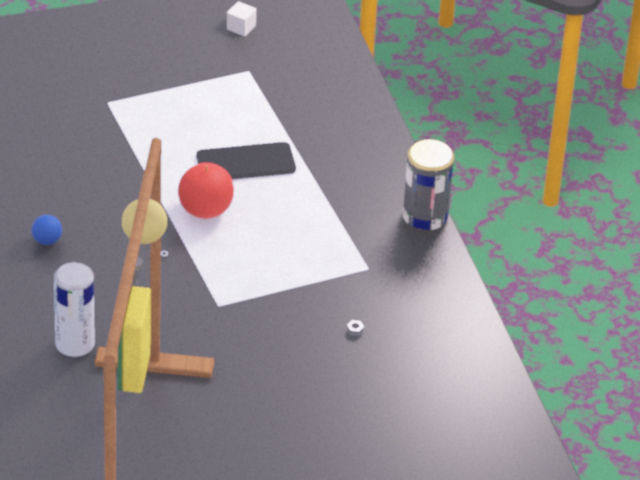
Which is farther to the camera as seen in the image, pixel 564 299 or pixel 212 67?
pixel 564 299

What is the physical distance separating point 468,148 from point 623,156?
284 mm

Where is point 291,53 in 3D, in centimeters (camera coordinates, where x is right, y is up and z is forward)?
(-4.4, 28.8, 447.4)

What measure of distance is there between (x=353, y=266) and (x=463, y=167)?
117.5cm

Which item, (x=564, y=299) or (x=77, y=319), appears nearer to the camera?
(x=77, y=319)

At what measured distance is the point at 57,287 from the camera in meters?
3.88

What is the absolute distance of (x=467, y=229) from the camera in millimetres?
5140

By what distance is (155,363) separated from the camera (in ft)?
12.94

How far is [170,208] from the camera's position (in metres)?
4.20

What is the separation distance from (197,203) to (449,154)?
1.200 feet

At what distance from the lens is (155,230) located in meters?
3.62

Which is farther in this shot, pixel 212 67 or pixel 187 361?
pixel 212 67

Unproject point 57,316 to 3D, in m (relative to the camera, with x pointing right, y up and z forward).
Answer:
(-0.355, -0.104, 3.923)

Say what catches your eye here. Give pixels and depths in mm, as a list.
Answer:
- sponge (134, 341): 3465 mm
- phone (251, 159): 4271 mm

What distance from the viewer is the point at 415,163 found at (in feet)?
13.48

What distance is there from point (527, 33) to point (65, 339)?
186.4 cm

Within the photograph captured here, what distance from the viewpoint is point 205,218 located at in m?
4.16

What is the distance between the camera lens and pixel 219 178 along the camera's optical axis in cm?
414.1
